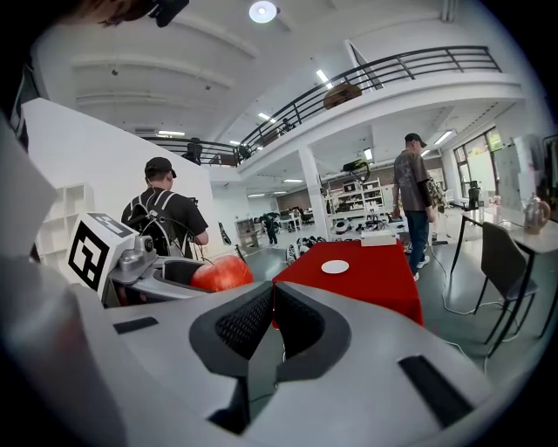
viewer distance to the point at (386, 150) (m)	3.70
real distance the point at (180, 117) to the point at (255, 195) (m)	4.91
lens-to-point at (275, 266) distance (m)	2.93
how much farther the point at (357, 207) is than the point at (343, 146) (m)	3.19
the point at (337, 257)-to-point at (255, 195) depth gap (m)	5.06
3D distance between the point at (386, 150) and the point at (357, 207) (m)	3.45
